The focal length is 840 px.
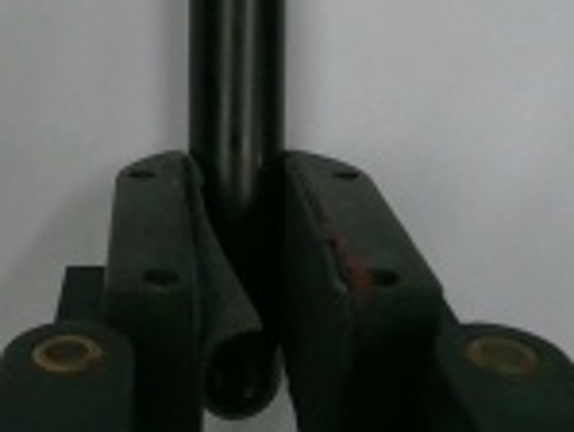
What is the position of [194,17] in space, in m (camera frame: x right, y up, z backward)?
(-0.010, 0.021, -0.087)

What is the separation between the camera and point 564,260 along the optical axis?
0.116m

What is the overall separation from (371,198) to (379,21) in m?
0.035

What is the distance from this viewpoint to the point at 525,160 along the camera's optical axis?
0.114 metres

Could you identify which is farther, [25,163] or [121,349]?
[25,163]

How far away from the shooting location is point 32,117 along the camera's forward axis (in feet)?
0.343

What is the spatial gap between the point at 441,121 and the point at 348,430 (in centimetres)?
5.0

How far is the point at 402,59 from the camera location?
11.1cm

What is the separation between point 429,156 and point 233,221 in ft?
0.112

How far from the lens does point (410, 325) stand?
72 millimetres

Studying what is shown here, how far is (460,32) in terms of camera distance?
4.42 inches

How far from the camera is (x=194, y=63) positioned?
0.089m

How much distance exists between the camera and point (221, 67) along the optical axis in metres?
0.087

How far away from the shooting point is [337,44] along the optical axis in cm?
11.0

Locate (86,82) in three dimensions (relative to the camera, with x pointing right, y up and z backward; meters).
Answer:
(-0.026, 0.017, -0.105)

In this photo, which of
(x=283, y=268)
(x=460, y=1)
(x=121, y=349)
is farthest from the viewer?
(x=460, y=1)

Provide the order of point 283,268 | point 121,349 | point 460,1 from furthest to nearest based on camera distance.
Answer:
1. point 460,1
2. point 283,268
3. point 121,349

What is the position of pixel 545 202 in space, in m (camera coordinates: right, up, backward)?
(0.033, 0.002, -0.115)

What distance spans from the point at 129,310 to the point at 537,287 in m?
0.064

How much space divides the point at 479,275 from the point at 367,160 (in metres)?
0.021

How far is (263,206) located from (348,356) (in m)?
0.023

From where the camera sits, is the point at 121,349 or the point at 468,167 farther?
the point at 468,167

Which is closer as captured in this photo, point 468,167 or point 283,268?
point 283,268
